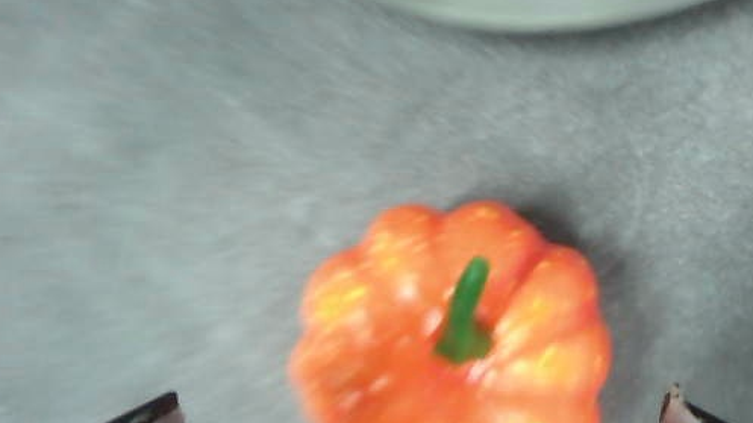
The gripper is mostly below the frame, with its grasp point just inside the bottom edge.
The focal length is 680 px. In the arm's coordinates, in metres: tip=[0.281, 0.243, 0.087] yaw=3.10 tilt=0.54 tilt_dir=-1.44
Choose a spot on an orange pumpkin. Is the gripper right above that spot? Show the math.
Orange pumpkin: at (450, 358)
Where the gripper would land: (433, 408)
Gap right in the picture ≈ 0.004 m
Gap up in the picture ≈ 0.012 m
Picture right, in the arm's axes = (cos(yaw), sin(yaw)) = (cos(3.10), sin(3.10)) = (-0.999, 0.042)
Picture up, in the arm's axes = (-sin(yaw), cos(yaw)) = (-0.042, -0.999)
Move = gap right · picture right + gap up · picture up = 0.004 · (-0.999, 0.042) + 0.012 · (-0.042, -0.999) = (-0.005, -0.012) m
Target = tip + move = (0.281, 0.243) + (-0.005, -0.012) = (0.276, 0.231) m
Distance to move = √((-0.005)² + (-0.012)²) = 0.013 m
Lined up (within 0.02 m)? 0.013 < 0.02, so yes
